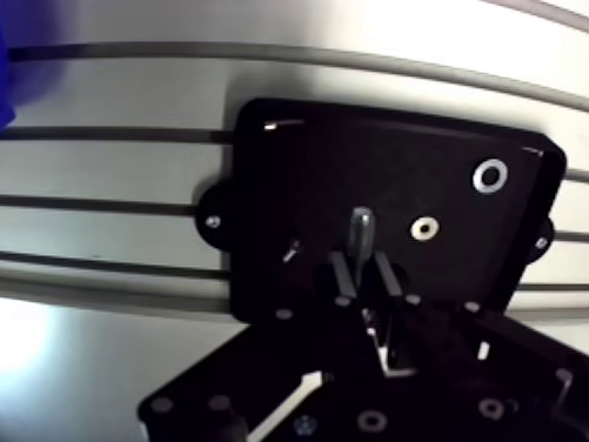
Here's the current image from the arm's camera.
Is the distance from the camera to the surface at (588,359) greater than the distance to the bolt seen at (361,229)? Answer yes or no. No.
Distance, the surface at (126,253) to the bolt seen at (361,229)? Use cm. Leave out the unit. 18.3
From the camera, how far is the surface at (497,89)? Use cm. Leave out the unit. 23.9
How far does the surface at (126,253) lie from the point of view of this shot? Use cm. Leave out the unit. 28.8
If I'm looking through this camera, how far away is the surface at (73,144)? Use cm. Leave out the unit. 24.4
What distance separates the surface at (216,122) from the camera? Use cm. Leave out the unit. 24.2
